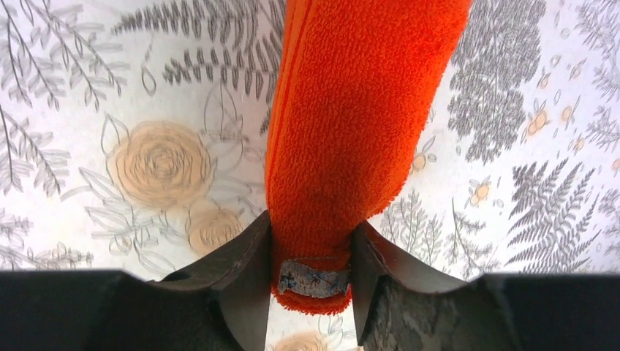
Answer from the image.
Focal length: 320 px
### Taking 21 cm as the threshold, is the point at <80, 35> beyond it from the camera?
no

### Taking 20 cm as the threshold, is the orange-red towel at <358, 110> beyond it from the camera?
no

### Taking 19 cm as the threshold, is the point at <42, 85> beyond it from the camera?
no

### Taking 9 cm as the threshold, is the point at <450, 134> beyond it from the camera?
yes

